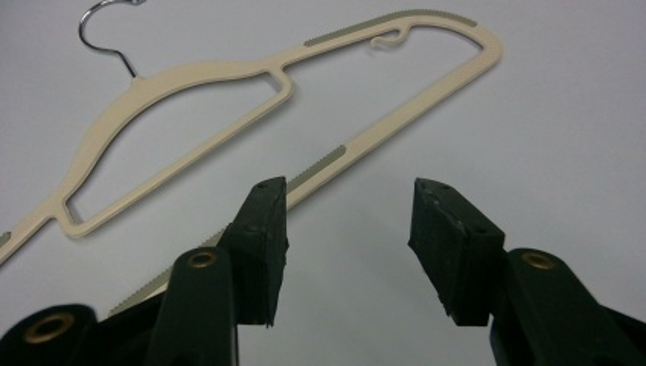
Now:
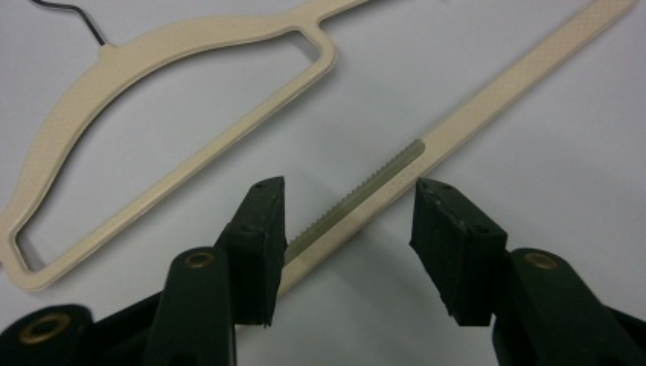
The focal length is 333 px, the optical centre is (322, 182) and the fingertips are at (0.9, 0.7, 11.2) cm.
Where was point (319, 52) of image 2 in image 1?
[281, 87]
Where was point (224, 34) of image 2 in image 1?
[218, 72]
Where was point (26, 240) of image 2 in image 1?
[72, 204]
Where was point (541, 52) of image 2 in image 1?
[431, 91]
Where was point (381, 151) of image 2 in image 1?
[318, 152]
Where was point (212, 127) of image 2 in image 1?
[205, 134]
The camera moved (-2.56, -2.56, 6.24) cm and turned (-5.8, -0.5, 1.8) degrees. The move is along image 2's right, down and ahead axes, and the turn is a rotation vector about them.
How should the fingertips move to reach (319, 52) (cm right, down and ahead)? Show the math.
Same point in image 1: (281, 87)
Lens distortion: small
With the camera's turn undone = (281, 87) rotated by (5.8, 0.5, -1.8) degrees = (279, 51)
Shift in x = 279 − 319 = -40 px
Pixels from centre = 279 − 322 = -43 px
Depth = (focal length × move right − pixels from centre × move ahead) ÷ shift = (333 × (-2.56) − (-43) × 6.24) ÷ (-40) = (-852.48 − (-268.32)) ÷ (-40) = -584.16 ÷ (-40) = 14.6 cm
Right of the camera = (x − centre x) × depth ÷ focal length = (319 − 322) × 14.6 ÷ 333 = -0.1 cm
Down from the camera = (y − centre y) × depth ÷ focal length = (52 − 182) × 14.6 ÷ 333 = -5.7 cm
From the fingertips = (right, down, depth) − fingertips = (-0.1, -5.7, 14.6) − (0.9, 0.7, 11.2) = (-1.0, -6.4, 3.4) cm
Between the fingers? no
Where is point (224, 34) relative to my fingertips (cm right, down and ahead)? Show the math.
Same point in image 1: (218, 72)
Lens distortion: small
With the camera's turn undone = (218, 72) rotated by (5.8, 0.5, -1.8) degrees = (213, 37)
Shift in x = 213 − 224 = -11 px
Pixels from centre = 213 − 322 = -109 px
Depth = (focal length × move right − pixels from centre × move ahead) ÷ shift = (333 × (-2.56) − (-109) × 6.24) ÷ (-11) = (-852.48 − (-680.16)) ÷ (-11) = -172.32 ÷ (-11) = 15.7 cm
Right of the camera = (x − centre x) × depth ÷ focal length = (224 − 322) × 15.7 ÷ 333 = -4.6 cm
Down from the camera = (y − centre y) × depth ÷ focal length = (34 − 182) × 15.7 ÷ 333 = -7.0 cm
From the fingertips = (right, down, depth) − fingertips = (-4.6, -7.0, 15.7) − (0.9, 0.7, 11.2) = (-5.5, -7.7, 4.5) cm
Between the fingers? no
